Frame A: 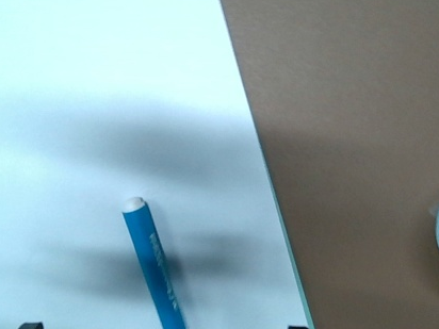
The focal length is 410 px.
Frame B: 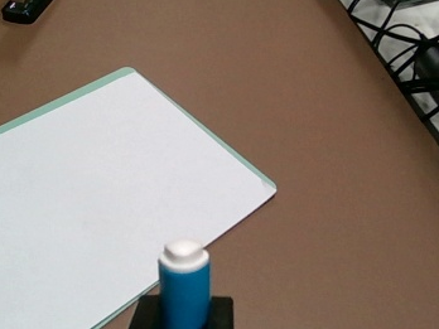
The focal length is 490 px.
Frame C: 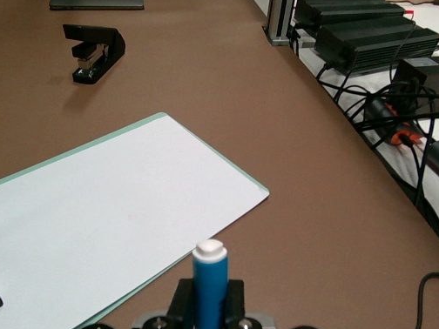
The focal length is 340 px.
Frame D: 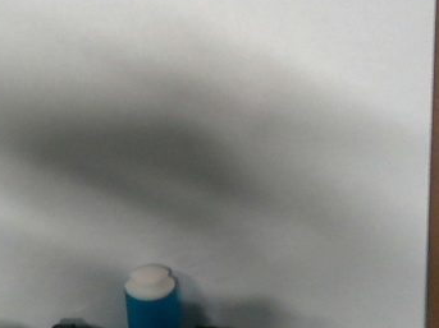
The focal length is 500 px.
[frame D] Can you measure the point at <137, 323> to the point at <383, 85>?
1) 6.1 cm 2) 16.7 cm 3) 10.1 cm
3
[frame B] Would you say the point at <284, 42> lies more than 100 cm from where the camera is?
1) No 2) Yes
1
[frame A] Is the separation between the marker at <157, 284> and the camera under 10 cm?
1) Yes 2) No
2
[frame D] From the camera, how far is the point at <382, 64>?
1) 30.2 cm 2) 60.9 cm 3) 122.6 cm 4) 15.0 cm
4
